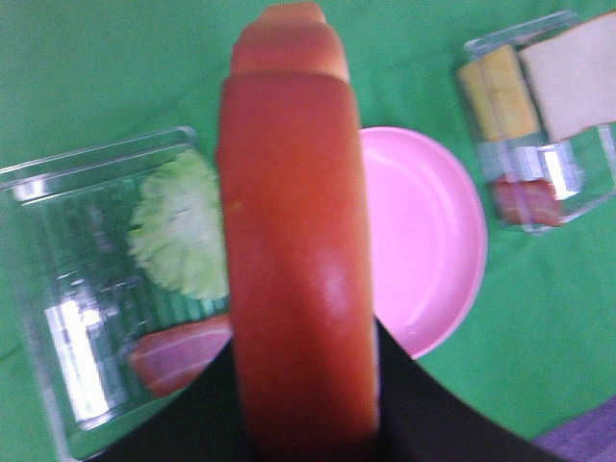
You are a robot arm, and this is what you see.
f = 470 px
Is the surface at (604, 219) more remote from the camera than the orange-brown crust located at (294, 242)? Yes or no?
yes
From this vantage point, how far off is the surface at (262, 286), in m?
about 0.060 m
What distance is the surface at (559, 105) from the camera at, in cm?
about 47.4 cm
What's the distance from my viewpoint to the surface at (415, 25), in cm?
about 47.7 cm
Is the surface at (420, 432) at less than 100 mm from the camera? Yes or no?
yes
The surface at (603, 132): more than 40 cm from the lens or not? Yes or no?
yes
